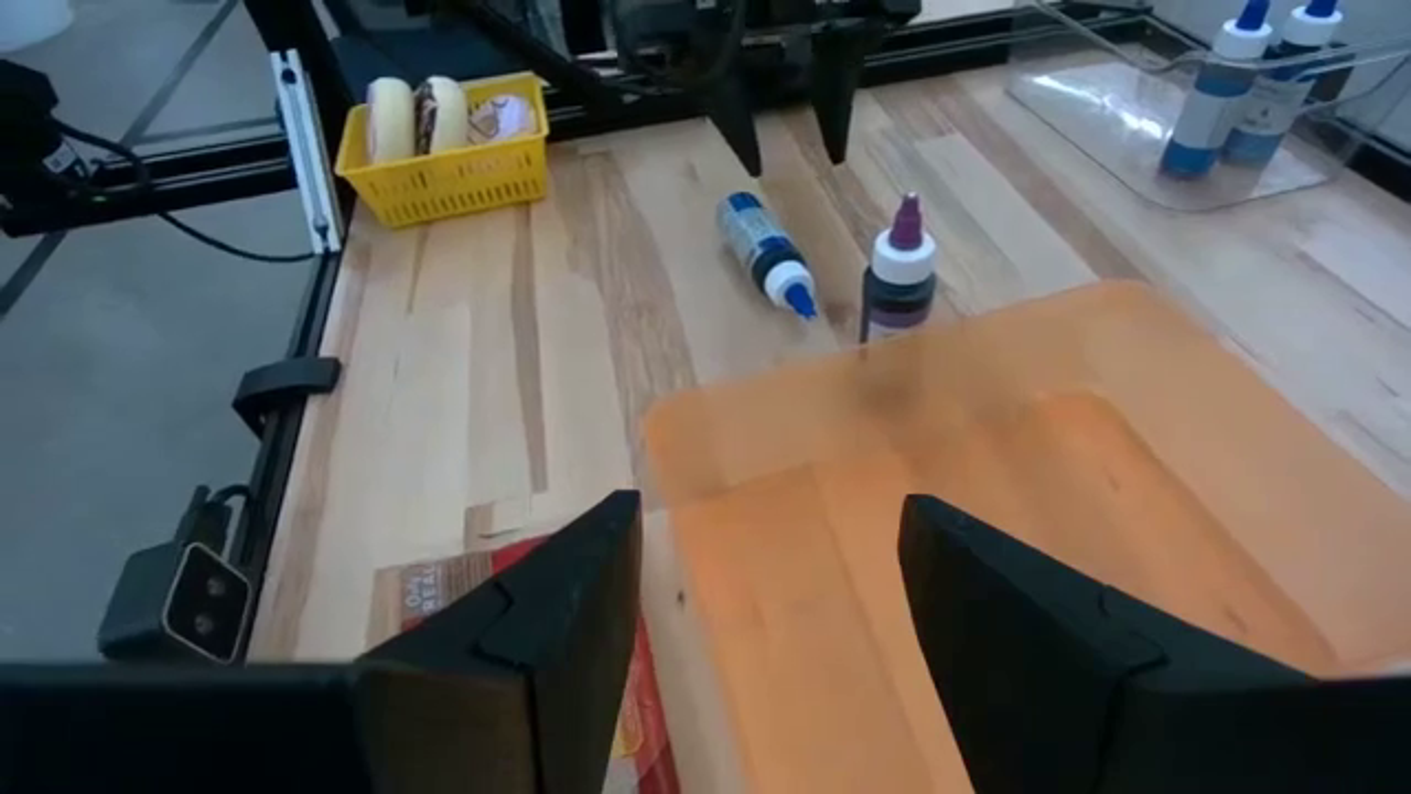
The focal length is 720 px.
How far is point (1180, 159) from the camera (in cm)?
51.1
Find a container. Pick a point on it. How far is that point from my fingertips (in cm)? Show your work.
Where the fingertips would meet: at (774, 523), depth ≈ 10.9 cm
Container: at (424, 188), depth ≈ 53.1 cm
Ahead = object depth - fingertip depth = 53.1 - 10.9 = 42.2 cm
Right of the fingertips ≈ -22.0 cm
Down from the fingertips ≈ -17.8 cm
Distance = √(ahead² + right² + down²) = √(42.2² + (-22.0)² + (-17.8)²) = 50.8 cm
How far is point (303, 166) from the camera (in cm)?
53.7
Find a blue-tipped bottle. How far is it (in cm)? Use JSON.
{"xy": [1310, 43], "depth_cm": 45.0}
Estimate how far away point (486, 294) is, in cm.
48.9
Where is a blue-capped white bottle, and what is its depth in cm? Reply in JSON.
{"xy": [1213, 109], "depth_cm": 48.1}
